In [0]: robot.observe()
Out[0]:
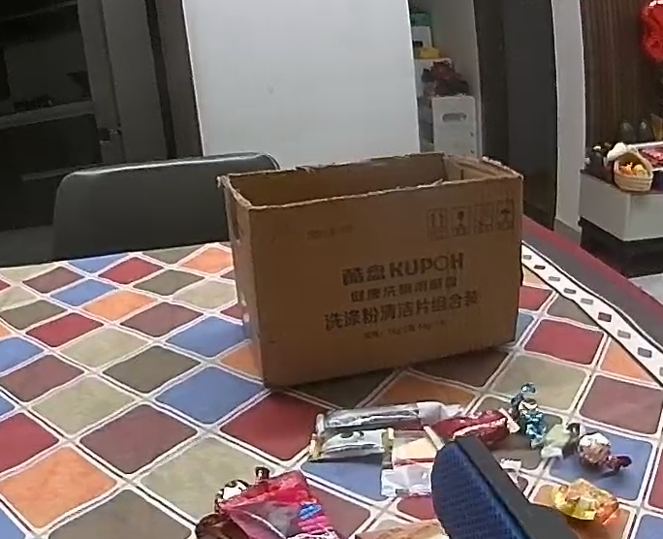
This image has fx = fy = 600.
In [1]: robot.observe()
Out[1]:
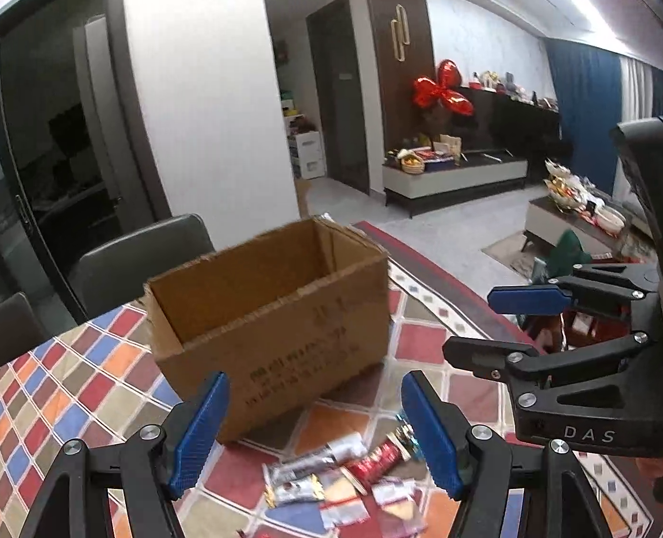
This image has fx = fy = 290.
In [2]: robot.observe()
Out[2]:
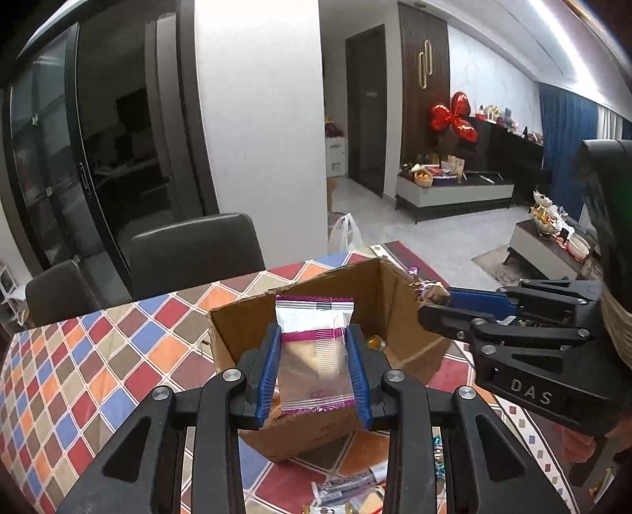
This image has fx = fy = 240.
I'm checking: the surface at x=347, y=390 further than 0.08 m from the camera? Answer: yep
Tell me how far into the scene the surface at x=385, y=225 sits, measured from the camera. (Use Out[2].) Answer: about 2.175 m
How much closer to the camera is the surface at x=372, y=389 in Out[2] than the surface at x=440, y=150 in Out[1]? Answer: 2.270 m
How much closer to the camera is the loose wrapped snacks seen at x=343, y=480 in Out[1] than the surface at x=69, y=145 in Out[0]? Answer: 3.038 m
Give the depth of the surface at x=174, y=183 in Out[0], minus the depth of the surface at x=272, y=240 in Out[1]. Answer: 0.531 m
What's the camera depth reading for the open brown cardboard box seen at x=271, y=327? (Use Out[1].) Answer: about 0.232 m
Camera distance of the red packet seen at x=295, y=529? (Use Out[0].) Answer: about 0.308 m
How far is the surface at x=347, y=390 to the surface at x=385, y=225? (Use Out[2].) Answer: about 2.213 m
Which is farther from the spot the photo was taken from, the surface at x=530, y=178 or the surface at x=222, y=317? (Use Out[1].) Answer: the surface at x=530, y=178
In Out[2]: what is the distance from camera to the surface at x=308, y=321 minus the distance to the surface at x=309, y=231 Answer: about -1.315 m
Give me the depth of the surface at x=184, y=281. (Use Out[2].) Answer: about 0.561 m
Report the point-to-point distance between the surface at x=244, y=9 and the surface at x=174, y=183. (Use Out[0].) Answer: about 0.741 m
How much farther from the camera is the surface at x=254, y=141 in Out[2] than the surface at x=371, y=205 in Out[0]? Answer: 0.585 m
